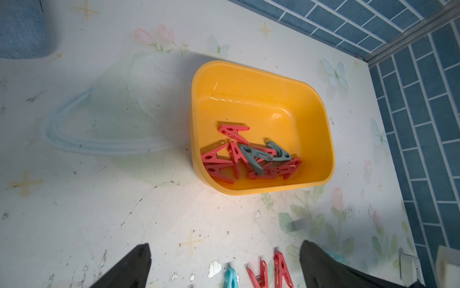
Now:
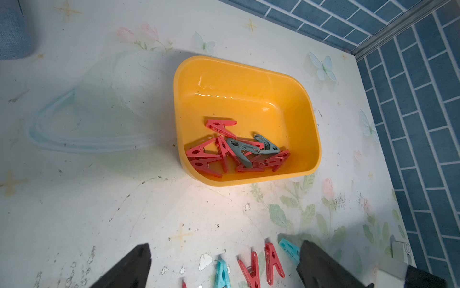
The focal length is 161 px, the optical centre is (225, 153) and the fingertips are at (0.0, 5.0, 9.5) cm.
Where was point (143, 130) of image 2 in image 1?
[157, 133]
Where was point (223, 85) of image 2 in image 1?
[237, 90]
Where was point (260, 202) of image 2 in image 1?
[270, 210]
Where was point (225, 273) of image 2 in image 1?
[235, 282]
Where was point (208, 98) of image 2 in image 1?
[221, 102]
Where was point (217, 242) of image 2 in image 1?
[226, 250]
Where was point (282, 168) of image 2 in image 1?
[293, 176]
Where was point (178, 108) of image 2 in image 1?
[195, 112]
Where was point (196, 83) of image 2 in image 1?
[211, 87]
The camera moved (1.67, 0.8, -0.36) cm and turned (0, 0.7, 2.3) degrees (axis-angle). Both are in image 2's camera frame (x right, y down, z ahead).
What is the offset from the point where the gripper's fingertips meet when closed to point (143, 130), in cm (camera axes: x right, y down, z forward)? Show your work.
Match in image 1: (157, 133)
Lens distortion: small
With the camera's turn undone = (157, 133) rotated by (0, -0.7, -2.3) degrees = (154, 136)
Shift in x = 154 − 143 = 11 px
Pixels from centre = 154 − 225 = -71 px
Depth = (focal length × move right − pixels from centre × move ahead) ÷ shift = (161 × 1.67 − (-71) × (-0.36)) ÷ 11 = (268.87 − 25.56) ÷ 11 = 243.31 ÷ 11 = 22.1 cm
Right of the camera ≈ -11.2 cm
Down from the camera ≈ -2.9 cm
Offset = (right, down, depth) − fingertips = (-11.2, -2.9, 22.1) − (0.0, 5.0, 9.5) = (-11.2, -7.9, 12.6) cm
Between the fingers? no
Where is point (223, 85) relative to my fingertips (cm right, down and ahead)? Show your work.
Match in image 1: (237, 90)
Lens distortion: small
With the camera's turn undone = (237, 90) rotated by (0, -0.7, -2.3) degrees = (232, 90)
Shift in x = 232 − 223 = 9 px, too small to triangulate
Depth by eye ≈ 26.9 cm
Right of the camera ≈ -0.3 cm
Down from the camera ≈ -10.6 cm
Offset = (right, down, depth) − fingertips = (-0.3, -10.6, 26.9) − (0.0, 5.0, 9.5) = (-0.3, -15.6, 17.4) cm
Between the fingers? no
